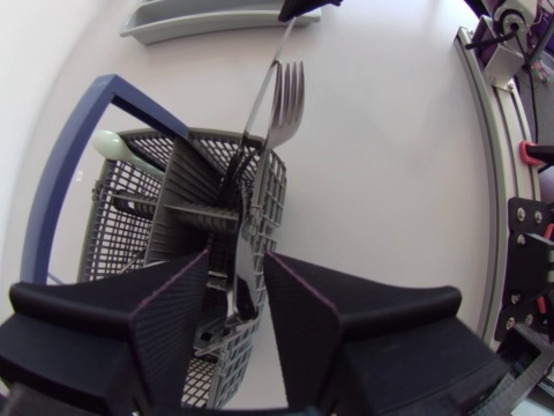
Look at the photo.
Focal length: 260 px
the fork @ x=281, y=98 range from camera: 137 mm
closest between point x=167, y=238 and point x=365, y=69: point x=167, y=238
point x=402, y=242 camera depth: 264 mm
